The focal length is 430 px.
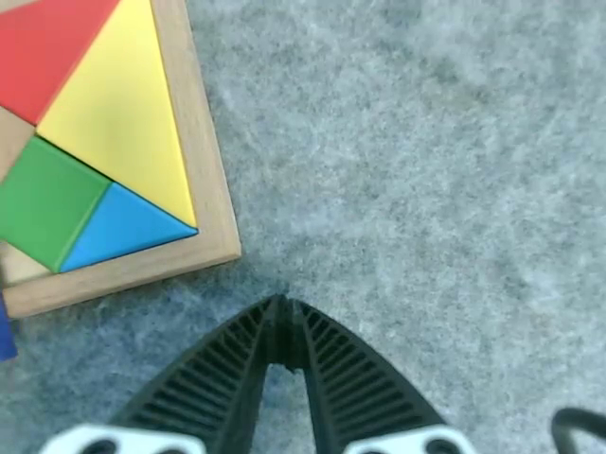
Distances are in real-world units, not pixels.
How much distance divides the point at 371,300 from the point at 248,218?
0.048 meters

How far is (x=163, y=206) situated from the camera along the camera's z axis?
0.135 metres

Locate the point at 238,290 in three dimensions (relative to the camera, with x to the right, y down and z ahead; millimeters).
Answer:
(-24, 20, 138)

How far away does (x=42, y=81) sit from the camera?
14.7 cm

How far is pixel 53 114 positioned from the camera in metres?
0.144

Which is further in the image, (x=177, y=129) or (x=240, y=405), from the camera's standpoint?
(x=177, y=129)

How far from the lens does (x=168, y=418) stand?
0.083m

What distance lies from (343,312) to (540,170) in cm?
7.4

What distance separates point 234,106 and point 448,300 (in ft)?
0.310

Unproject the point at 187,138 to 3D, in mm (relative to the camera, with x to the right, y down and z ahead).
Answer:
(-41, -29, 138)

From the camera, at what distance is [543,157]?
130 millimetres

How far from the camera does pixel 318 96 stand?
0.143m

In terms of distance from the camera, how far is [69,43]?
14.8 centimetres

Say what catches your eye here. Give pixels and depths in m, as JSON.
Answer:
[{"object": "carpet", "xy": [426, 142], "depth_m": 0.136}]

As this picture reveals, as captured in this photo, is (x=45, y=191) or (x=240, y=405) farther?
(x=45, y=191)

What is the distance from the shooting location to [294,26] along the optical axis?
14.7 centimetres

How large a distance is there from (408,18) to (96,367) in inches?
6.08

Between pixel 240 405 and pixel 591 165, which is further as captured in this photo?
pixel 591 165
